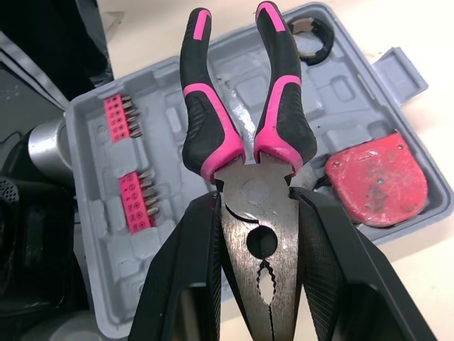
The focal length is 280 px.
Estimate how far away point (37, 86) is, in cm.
72.9
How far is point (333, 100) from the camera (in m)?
0.22
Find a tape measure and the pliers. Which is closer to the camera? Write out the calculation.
Tape measure: pixel (376, 178), depth ≈ 18.6 cm
Pliers: pixel (247, 191), depth ≈ 8.7 cm
Compare the depths: 8.7 < 18.6
Closer: pliers
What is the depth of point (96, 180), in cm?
23.8
